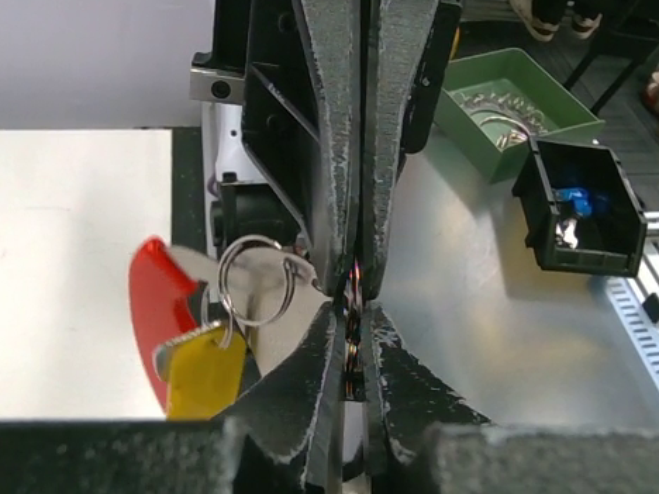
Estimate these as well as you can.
[request] Is the spot at pixel (544, 339) set back farther from the camera than the spot at pixel (262, 479)?
[reply] Yes.
[request] please estimate depth for the spot at pixel (41, 175)
Use centimetres. Digits only.
[reply] 72.4
[request] How far does the spot at pixel (41, 175) sit from the spot at pixel (155, 30) (centimetres)? Digits only.
[reply] 21.9
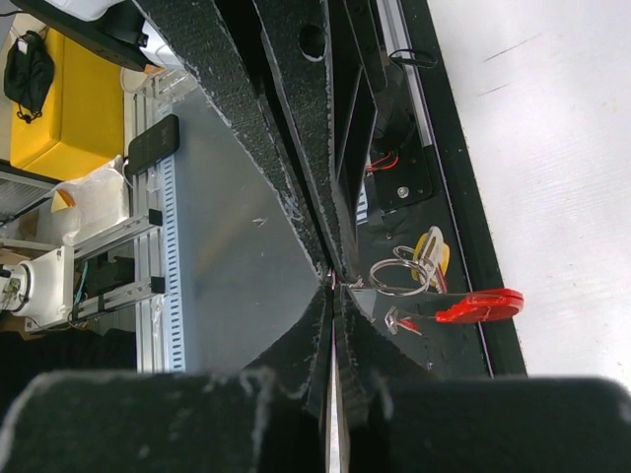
[request] Is the spot at pixel (209, 25) set back farther from the camera than the spot at pixel (30, 132)?
[reply] No.
[request] please estimate depth for the spot at pixel (312, 206)
Use centimetres. Digits only.
[reply] 14.3
[request] How far does the spot at pixel (144, 334) sit from the spot at pixel (594, 114) (centimetres)? Digits only.
[reply] 73.8
